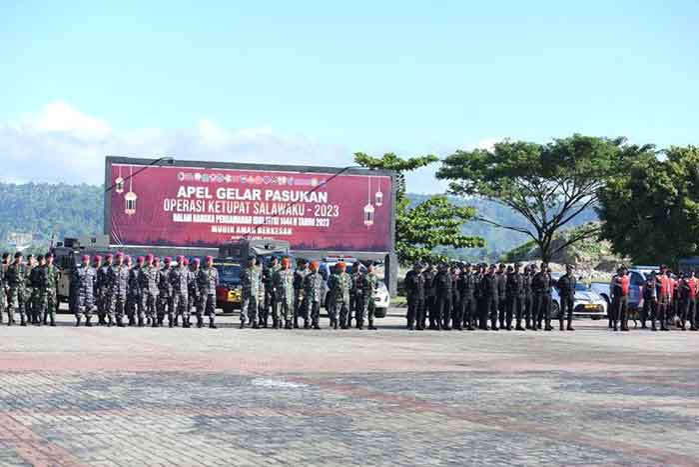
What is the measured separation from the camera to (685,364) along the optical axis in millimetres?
19781

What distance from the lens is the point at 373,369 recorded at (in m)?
17.4

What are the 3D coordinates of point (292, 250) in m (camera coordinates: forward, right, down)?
(50.09, -2.24, 0.66)

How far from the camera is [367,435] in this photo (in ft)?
35.2

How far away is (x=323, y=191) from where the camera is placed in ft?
165

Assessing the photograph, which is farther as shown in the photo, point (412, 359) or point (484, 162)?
point (484, 162)

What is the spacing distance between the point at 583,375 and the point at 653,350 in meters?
6.79

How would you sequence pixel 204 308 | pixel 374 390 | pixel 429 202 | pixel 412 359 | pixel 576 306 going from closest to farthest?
pixel 374 390 < pixel 412 359 < pixel 204 308 < pixel 576 306 < pixel 429 202

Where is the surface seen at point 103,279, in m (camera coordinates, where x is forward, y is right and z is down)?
(28.34, -5.44, 1.02)

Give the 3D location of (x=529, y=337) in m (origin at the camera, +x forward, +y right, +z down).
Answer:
(27.39, 3.85, 2.22)

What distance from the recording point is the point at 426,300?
30422 mm

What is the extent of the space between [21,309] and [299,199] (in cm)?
2313

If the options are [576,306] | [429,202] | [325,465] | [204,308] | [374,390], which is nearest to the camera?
[325,465]

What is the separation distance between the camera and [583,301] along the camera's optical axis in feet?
127

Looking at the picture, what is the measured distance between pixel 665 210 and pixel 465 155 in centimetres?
1131

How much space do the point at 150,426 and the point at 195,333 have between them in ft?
48.1

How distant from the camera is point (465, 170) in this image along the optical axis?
2606 inches

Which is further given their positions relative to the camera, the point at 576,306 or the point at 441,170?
the point at 441,170

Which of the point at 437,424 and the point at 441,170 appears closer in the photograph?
the point at 437,424

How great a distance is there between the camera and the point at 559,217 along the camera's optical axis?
208 ft

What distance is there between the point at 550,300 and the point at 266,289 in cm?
691

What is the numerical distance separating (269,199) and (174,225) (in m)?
3.92

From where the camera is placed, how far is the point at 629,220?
2419 inches
